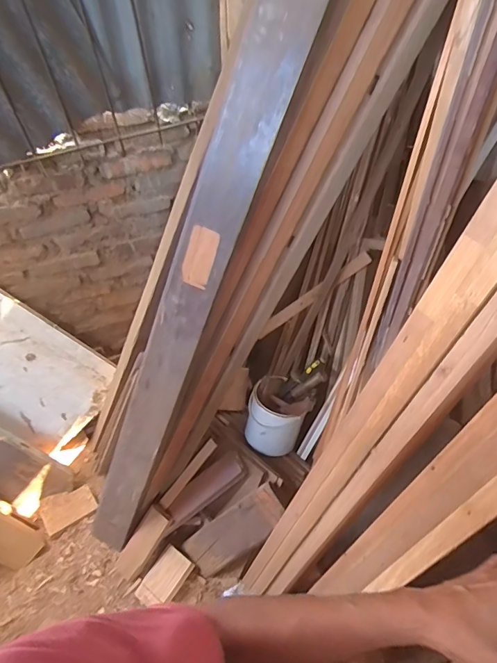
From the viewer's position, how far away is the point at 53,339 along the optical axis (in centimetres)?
133.1

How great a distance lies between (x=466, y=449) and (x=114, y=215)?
1.09 meters

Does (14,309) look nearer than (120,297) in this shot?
Yes

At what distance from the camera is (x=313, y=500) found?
0.95 meters

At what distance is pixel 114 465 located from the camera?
1.20m

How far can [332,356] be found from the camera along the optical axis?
1362 millimetres

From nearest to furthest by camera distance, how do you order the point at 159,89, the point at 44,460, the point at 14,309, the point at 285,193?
the point at 285,193 → the point at 159,89 → the point at 14,309 → the point at 44,460

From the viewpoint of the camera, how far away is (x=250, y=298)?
1001 mm

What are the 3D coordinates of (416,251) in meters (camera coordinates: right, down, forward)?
(0.325, -0.155, 0.824)

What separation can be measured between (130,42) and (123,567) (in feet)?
4.56

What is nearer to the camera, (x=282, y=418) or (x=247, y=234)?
(x=247, y=234)

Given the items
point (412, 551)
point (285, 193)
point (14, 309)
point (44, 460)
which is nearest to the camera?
point (412, 551)

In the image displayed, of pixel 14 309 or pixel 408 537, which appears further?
pixel 14 309

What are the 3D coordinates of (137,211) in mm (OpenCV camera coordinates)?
(-335, -360, 1286)

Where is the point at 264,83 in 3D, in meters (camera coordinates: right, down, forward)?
(0.027, -0.428, 0.737)

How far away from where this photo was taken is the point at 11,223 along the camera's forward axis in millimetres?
1154

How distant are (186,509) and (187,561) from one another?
6.29 inches

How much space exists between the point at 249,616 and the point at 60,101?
105.9 cm

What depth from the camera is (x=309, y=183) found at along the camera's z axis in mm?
864

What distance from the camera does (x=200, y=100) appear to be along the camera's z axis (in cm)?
108.9

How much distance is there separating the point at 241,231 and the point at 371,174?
400 millimetres

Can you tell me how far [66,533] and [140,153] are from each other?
1171 millimetres

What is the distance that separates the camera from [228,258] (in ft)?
2.90
